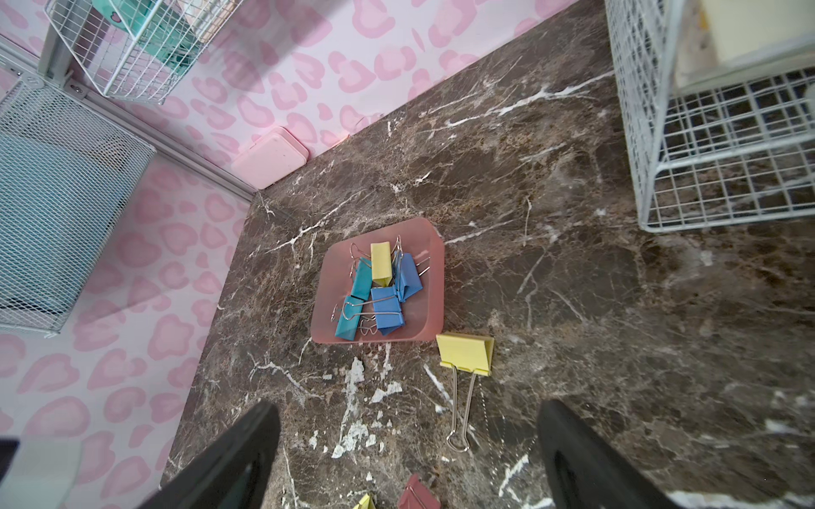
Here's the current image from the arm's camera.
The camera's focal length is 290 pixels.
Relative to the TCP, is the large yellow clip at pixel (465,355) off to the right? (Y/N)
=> Y
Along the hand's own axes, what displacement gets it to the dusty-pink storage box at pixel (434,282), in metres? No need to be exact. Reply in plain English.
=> In gripper coordinates, the offset from the fingertips to the dusty-pink storage box at pixel (434,282) is 0.03 m right, 0.07 m down and 0.19 m forward.
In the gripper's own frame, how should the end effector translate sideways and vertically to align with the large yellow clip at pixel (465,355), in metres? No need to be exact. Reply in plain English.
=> The in-plane displacement from the gripper axis to the large yellow clip at pixel (465,355) amounts to 0.06 m right and 0.11 m down.
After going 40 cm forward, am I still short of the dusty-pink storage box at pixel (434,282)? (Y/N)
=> N
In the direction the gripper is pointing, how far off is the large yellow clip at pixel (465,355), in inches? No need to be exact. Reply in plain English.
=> Projected onto the approach axis, the distance from the fingertips to the large yellow clip at pixel (465,355) comes to 6 in.
